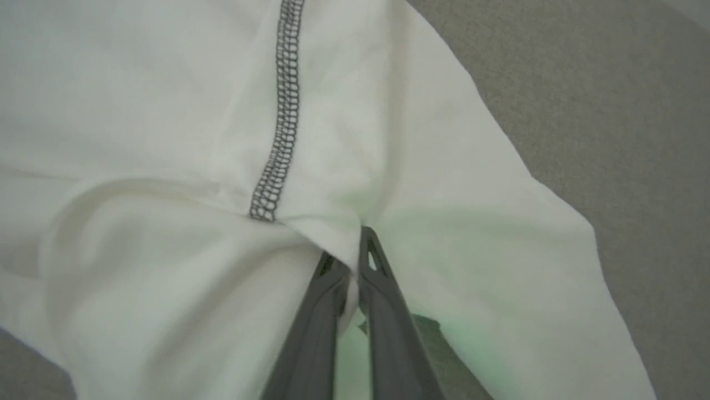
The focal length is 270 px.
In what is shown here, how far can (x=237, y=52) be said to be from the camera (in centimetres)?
11.8

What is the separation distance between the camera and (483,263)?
0.12m

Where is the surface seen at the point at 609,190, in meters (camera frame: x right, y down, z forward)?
(0.150, -0.005, 0.154)

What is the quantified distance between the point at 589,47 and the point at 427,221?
177 millimetres

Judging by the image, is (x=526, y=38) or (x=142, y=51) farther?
(x=526, y=38)

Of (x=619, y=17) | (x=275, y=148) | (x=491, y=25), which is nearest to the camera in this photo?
(x=275, y=148)

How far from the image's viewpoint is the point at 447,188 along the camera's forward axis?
12.5cm

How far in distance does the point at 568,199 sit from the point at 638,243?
55 millimetres

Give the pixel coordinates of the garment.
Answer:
[333,222]

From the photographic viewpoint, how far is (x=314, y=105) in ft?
0.38

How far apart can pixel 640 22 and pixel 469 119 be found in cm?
20.4

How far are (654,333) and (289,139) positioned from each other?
225mm

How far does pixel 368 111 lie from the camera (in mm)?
115

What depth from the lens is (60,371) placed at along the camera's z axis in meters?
0.10

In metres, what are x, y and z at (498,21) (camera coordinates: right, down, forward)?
(0.089, -0.108, 0.163)

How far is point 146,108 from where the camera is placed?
0.11m

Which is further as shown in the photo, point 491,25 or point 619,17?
point 619,17

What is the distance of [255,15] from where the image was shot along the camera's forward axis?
12.3cm
